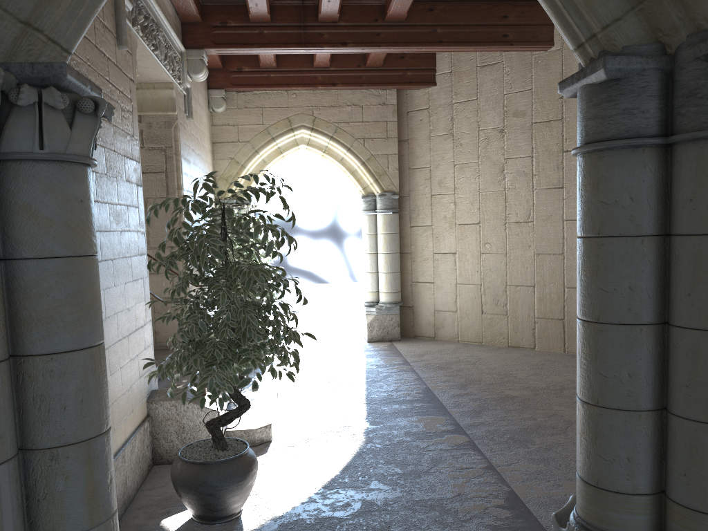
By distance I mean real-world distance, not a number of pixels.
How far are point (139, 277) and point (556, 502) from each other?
253cm

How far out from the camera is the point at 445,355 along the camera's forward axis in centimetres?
643

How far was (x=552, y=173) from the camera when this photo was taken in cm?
622

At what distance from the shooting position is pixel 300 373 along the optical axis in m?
5.81

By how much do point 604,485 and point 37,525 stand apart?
1.48 metres

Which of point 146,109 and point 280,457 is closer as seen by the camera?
point 280,457

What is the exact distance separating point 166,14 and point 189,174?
50.3 inches

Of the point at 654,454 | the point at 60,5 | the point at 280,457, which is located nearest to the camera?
the point at 60,5

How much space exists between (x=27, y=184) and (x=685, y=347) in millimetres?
1647

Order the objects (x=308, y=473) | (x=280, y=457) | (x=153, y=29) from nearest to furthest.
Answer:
(x=308, y=473), (x=280, y=457), (x=153, y=29)

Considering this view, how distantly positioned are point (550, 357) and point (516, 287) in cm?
87

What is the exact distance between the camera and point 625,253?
1.60 m

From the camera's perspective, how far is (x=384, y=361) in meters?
6.23

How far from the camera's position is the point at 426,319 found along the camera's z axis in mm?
7373

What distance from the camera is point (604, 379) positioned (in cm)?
166

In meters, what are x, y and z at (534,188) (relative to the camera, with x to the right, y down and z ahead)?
(1.88, -1.10, 6.36)

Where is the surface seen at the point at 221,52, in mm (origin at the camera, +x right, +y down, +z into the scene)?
(-1170, -2131, 5413)

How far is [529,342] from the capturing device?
6.56 m

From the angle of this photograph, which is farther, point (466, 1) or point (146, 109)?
point (466, 1)

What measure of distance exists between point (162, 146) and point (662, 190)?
419 centimetres

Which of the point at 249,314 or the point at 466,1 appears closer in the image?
the point at 249,314

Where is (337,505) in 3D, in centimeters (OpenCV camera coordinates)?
(-8, 103, 298)

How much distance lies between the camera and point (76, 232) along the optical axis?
151cm
